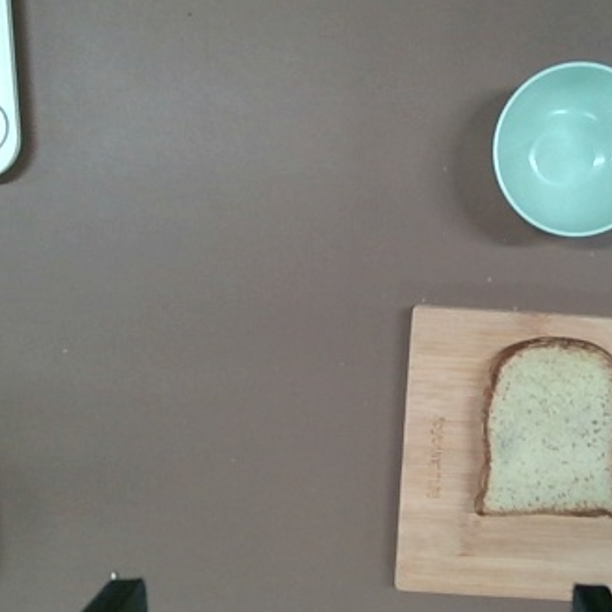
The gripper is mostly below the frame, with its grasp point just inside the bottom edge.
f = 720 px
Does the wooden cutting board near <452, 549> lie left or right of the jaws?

right

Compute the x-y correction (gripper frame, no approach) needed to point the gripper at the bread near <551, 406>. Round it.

12 centimetres to the right, 4 centimetres down

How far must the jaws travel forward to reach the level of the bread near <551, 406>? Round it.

41 centimetres

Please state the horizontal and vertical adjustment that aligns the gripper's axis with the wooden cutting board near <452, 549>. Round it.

5 centimetres to the right, 16 centimetres down

